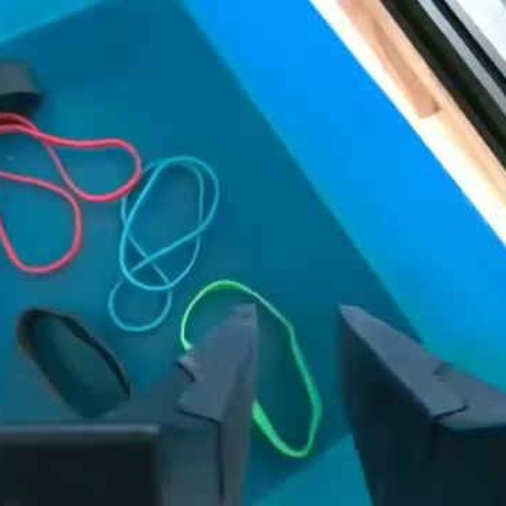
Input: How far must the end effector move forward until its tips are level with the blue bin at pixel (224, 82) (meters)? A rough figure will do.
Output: The blue bin at pixel (224, 82): 0.14 meters.
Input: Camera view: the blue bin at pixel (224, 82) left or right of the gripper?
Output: Left for the blue bin at pixel (224, 82).
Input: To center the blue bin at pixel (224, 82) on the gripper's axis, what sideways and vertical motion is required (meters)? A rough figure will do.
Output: Shift 0.03 meters left and 0.05 meters up.
